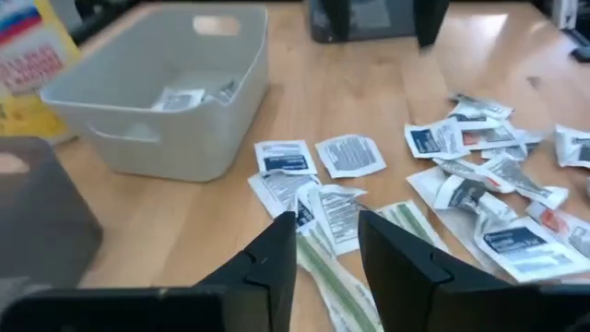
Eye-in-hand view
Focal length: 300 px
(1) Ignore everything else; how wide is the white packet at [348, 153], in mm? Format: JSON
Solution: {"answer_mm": 52}
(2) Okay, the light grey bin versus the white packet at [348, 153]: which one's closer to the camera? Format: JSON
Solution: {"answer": "light grey bin"}
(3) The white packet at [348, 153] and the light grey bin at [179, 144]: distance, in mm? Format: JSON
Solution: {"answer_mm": 144}
